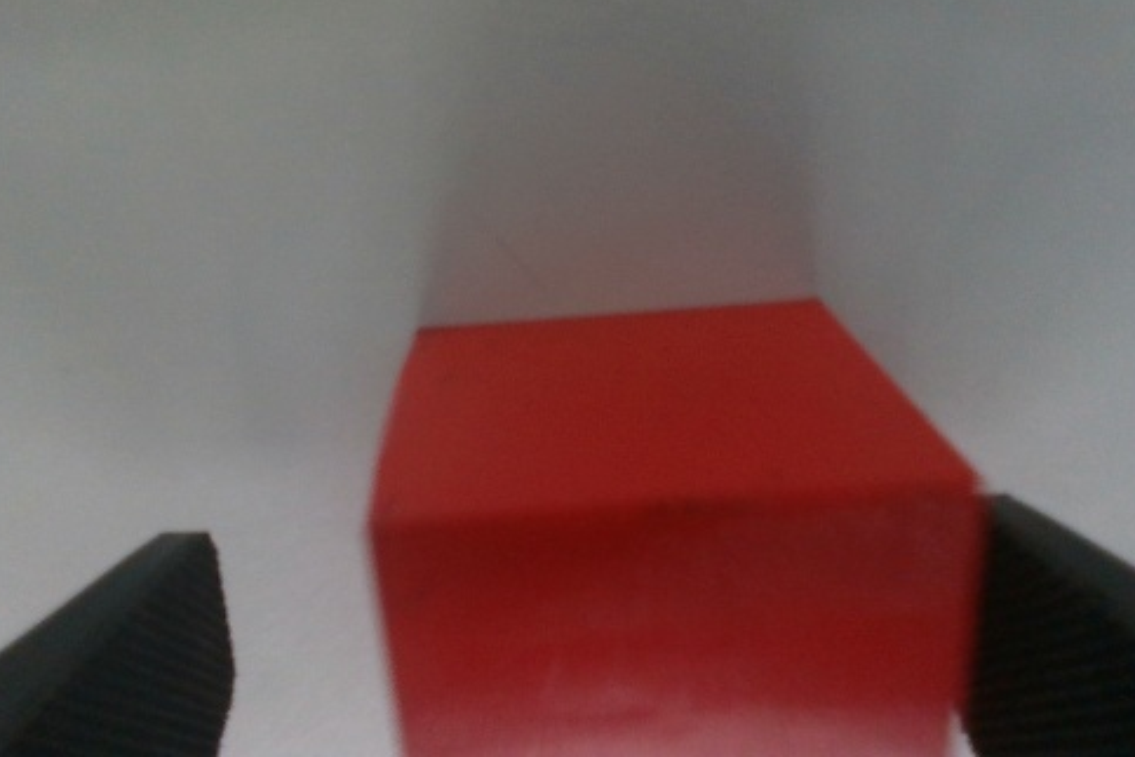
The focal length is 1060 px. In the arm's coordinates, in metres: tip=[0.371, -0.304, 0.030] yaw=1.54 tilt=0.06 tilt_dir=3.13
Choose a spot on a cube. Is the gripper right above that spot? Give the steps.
Cube: pixel (666, 523)
Where the gripper would land: (580, 594)
Offset right in the image ≈ 0.006 m
Offset up in the image ≈ 0.021 m
Image right, in the arm's axes = (cos(yaw), sin(yaw)) = (cos(1.54), sin(1.54)) = (0.031, 1.000)
Image up, in the arm's axes = (-sin(yaw), cos(yaw)) = (-1.000, 0.031)
Move = offset right · image right + offset up · image up = 0.006 · (0.031, 1.000) + 0.021 · (-1.000, 0.031) = (-0.021, 0.007) m
Target = tip + move = (0.371, -0.304) + (-0.021, 0.007) = (0.350, -0.297) m
Length of the move = √((-0.021)² + 0.007²) = 0.022 m
Lined up (within 0.02 m)? 0.022 ≥ 0.02, so no
